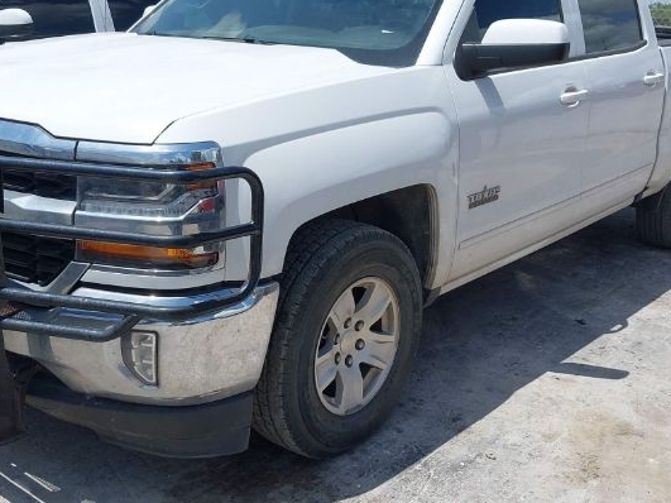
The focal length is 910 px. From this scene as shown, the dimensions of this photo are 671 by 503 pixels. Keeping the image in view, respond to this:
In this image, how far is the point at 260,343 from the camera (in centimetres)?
288

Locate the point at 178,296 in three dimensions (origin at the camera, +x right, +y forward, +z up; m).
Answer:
(-0.46, 2.66, -0.13)

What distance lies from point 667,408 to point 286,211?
2.18 metres

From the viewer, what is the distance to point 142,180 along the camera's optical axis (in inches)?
99.8

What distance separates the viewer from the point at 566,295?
18.1ft

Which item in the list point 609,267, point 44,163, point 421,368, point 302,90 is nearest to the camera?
point 44,163

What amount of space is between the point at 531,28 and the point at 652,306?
95.6 inches

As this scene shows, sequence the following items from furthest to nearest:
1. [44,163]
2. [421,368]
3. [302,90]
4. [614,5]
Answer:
[614,5], [421,368], [302,90], [44,163]

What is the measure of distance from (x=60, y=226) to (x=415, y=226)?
5.15 ft

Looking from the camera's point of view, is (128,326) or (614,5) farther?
(614,5)

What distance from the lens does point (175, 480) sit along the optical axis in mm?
3361

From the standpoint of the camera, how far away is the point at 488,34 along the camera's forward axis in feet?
11.9

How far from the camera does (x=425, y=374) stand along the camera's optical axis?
14.1 ft

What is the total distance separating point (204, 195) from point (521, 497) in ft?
5.40

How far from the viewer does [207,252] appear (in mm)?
2680

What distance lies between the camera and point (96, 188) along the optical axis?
2613mm

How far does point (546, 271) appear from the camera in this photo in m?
5.98

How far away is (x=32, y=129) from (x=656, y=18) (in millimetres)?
12079

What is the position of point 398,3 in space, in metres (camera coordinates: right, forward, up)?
(0.27, 3.89, 1.06)

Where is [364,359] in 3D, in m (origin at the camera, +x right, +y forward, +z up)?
(0.11, 3.48, -0.41)

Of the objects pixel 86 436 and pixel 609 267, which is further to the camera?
pixel 609 267

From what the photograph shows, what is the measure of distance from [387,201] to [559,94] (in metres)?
1.22

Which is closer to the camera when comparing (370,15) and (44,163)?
(44,163)
